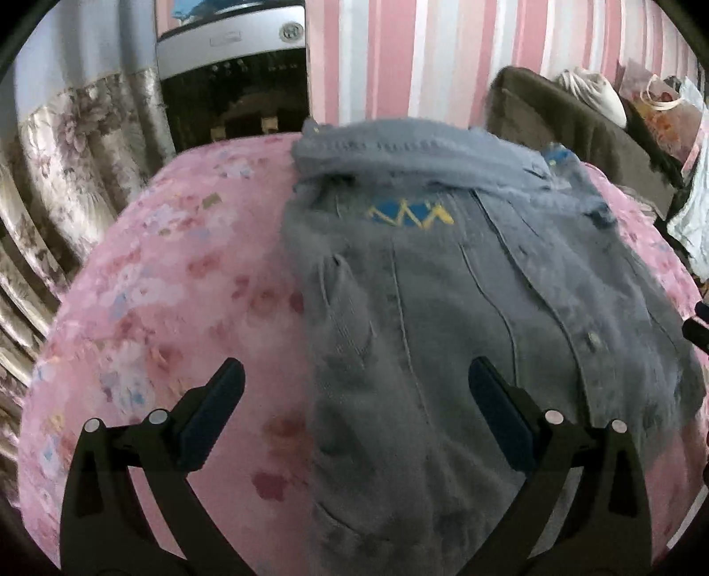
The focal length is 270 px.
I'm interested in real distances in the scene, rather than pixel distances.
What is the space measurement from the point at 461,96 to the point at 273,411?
1.05m

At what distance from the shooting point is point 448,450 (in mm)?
101

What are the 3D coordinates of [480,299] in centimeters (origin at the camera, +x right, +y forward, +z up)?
(8.1, 16.3, -1.0)

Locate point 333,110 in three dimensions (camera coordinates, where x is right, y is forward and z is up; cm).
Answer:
(-6.8, 79.0, 58.4)

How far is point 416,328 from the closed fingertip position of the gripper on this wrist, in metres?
0.04

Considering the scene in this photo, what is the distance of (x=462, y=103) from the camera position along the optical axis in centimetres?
76.9

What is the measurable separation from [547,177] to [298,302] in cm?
36.5

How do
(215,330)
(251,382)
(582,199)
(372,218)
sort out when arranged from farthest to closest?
(582,199) > (372,218) > (215,330) > (251,382)

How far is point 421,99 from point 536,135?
0.40m

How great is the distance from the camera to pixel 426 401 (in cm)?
12.0

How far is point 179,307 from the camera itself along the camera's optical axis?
0.585 feet

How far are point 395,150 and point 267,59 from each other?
0.41 metres

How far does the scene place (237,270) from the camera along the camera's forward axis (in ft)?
0.68

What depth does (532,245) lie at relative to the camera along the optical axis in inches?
8.56

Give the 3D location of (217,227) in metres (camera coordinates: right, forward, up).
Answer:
(-0.134, 0.243, 0.056)

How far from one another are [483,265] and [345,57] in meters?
0.84

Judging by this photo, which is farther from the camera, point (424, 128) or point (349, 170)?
point (424, 128)

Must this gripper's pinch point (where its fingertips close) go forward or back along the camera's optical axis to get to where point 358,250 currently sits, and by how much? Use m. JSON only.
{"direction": "forward", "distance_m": 0.054}

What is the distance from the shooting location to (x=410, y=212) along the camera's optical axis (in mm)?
256

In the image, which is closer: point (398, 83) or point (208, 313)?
point (208, 313)

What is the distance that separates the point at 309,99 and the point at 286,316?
1.845ft

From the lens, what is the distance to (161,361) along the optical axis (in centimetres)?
14.8

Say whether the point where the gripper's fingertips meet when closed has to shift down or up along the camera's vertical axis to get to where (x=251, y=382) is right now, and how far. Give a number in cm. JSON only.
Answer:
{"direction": "down", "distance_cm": 2.3}

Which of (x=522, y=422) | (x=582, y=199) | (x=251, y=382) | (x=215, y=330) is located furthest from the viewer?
(x=582, y=199)

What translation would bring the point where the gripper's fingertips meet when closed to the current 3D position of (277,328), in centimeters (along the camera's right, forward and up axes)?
(-4.9, 4.0, 0.6)

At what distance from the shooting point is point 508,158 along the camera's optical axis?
0.974 ft

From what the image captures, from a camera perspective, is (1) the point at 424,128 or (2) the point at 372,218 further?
(1) the point at 424,128
